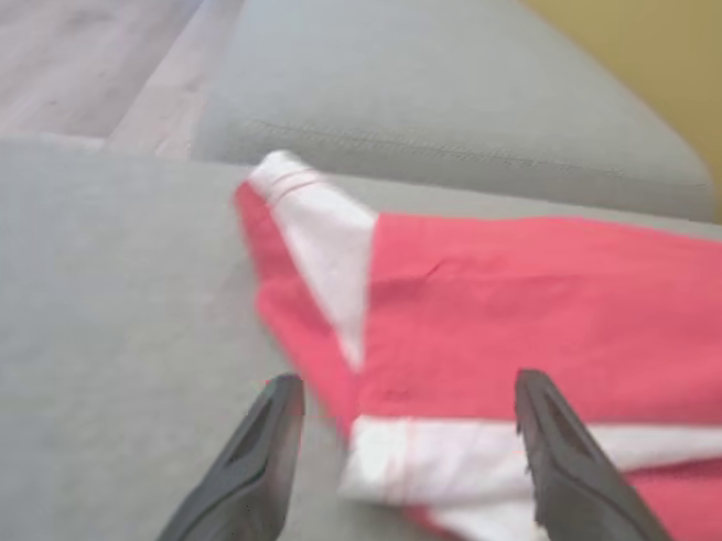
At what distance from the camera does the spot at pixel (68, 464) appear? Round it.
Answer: The depth is 15 centimeters.
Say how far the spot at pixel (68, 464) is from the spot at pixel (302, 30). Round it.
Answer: It comes to 59 centimeters.
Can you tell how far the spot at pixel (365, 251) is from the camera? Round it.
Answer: Maybe 19 centimeters.
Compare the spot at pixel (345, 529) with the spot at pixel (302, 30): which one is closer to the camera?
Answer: Closer: the spot at pixel (345, 529)
